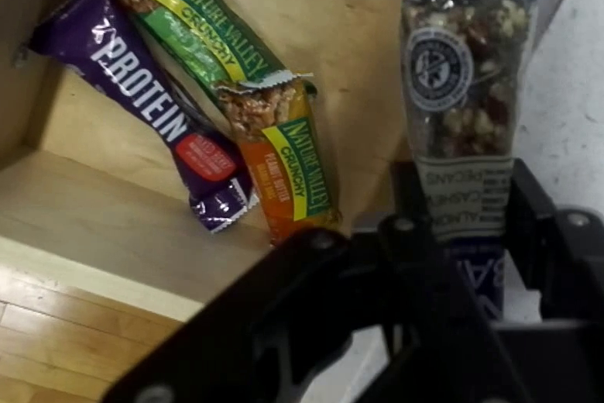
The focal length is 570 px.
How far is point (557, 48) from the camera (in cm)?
17.6
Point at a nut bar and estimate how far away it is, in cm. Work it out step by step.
Location: (266, 105)
Edge pixels: (248, 163), (317, 146)
Apparent size = sqrt((317 - 248)^2 + (163 - 146)^2) = 71 px
Physical size ≈ 3.7 cm
Distance from the camera = focal length * physical size / apparent size = 570 * 3.7 / 71 = 29.7 cm
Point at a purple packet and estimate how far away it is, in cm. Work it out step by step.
Location: (87, 36)
Edge pixels: (61, 8), (242, 214)
Apparent size = sqrt((242 - 61)^2 + (214 - 8)^2) = 274 px
Physical size ≈ 14.4 cm
Distance from the camera = focal length * physical size / apparent size = 570 * 14.4 / 274 = 30.0 cm
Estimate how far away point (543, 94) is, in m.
0.180
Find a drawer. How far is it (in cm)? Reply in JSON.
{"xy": [42, 187], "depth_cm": 29.2}
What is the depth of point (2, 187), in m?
0.277
